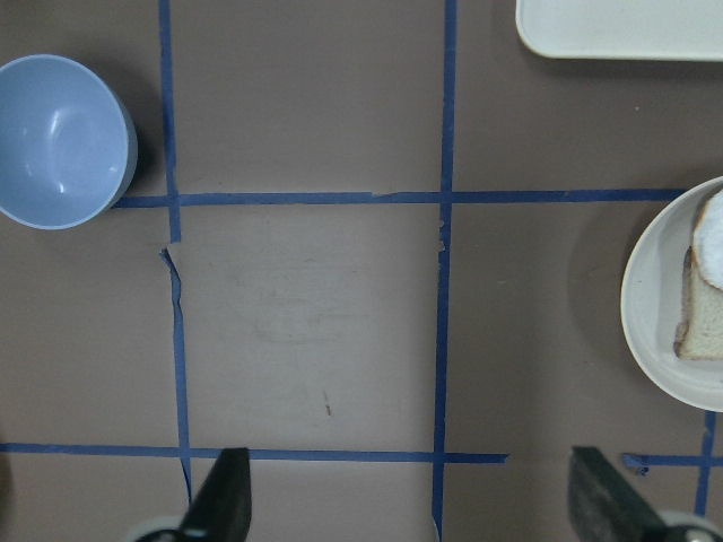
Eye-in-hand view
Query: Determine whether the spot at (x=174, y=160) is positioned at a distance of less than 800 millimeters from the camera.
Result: Yes
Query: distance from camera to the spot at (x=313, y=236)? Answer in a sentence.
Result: The estimated depth of the spot at (x=313, y=236) from the camera is 472 millimeters.
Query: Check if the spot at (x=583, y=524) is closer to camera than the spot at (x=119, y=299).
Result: Yes
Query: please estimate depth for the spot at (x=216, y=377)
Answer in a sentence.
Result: Along the camera's viewing axis, the spot at (x=216, y=377) is 493 millimeters out.
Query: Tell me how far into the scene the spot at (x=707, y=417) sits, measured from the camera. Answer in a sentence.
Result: From the lens, the spot at (x=707, y=417) is about 489 millimeters away.
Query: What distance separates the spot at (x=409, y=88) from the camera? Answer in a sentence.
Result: From where the picture was taken, the spot at (x=409, y=88) is about 452 millimeters away.
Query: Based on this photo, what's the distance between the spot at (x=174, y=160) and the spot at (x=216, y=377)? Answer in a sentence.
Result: The 3D distance between the spot at (x=174, y=160) and the spot at (x=216, y=377) comes to 202 millimeters.
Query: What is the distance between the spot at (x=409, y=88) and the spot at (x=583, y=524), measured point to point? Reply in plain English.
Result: Straight-line distance, the spot at (x=409, y=88) to the spot at (x=583, y=524): 389 millimeters.
